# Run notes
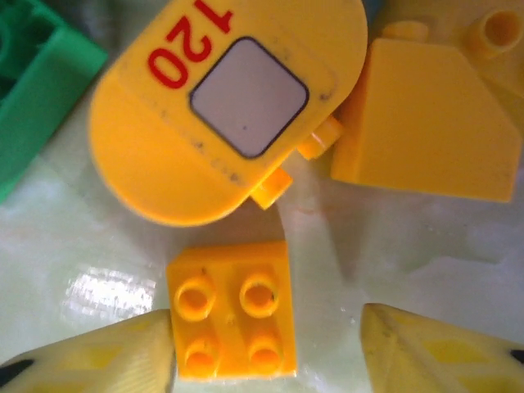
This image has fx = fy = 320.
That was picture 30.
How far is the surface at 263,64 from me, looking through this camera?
62 mm
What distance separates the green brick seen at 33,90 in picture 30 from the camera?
76 mm
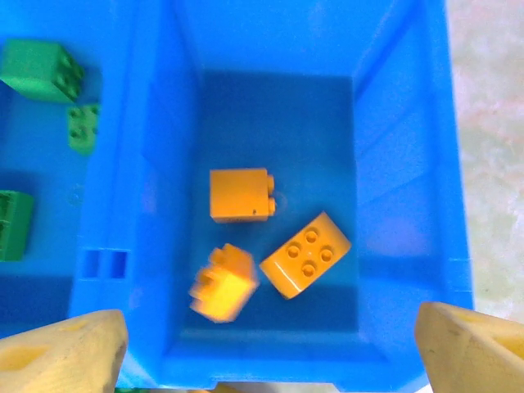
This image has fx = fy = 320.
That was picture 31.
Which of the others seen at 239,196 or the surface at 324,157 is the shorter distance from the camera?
the others seen at 239,196
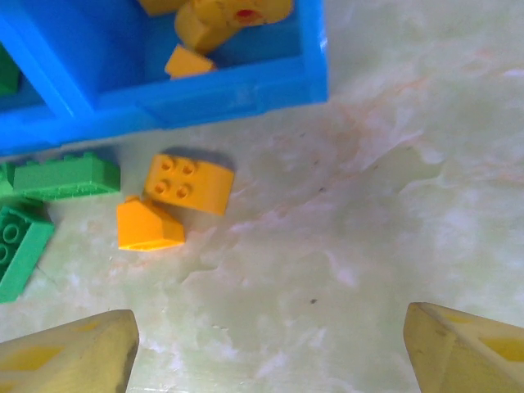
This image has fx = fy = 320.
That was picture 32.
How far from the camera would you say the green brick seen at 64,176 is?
218 mm
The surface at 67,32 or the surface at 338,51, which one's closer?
the surface at 67,32
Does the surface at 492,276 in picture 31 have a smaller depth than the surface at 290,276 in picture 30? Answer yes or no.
no
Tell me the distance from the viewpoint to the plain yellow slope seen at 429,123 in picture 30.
62 mm
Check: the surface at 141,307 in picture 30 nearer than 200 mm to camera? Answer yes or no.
yes
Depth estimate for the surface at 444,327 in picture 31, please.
79 mm
